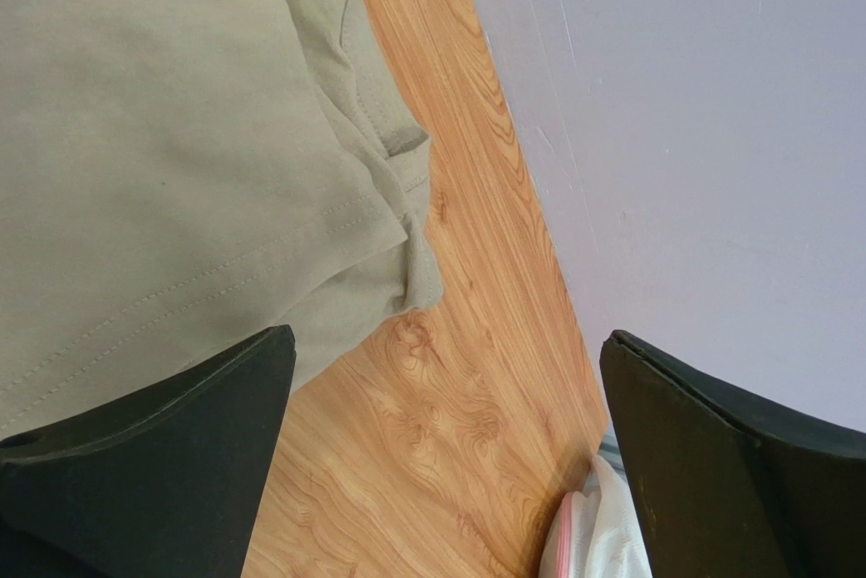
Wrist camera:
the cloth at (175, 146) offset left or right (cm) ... left 8.8
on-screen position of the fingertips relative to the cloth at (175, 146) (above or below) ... below
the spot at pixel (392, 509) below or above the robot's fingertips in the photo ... below
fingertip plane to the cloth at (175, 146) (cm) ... 6.0
